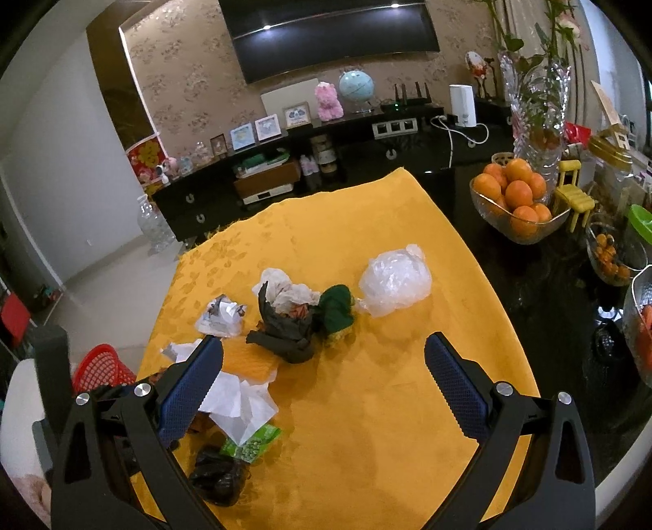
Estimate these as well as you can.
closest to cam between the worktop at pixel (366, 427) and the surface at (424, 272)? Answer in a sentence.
From the camera's viewpoint, the closer of the worktop at pixel (366, 427) and the surface at (424, 272) is the worktop at pixel (366, 427).

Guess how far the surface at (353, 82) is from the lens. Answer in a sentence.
The distance between the lens and the surface at (353, 82) is 101.1 cm.

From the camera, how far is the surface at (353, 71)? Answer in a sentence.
The surface at (353, 71) appears at a camera distance of 101.1 cm.

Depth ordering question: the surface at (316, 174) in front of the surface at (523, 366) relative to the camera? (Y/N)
N

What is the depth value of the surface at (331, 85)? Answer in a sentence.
The camera depth at the surface at (331, 85) is 97.3 cm.

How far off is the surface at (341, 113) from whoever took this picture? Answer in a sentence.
The z-distance from the camera to the surface at (341, 113) is 109.4 cm.

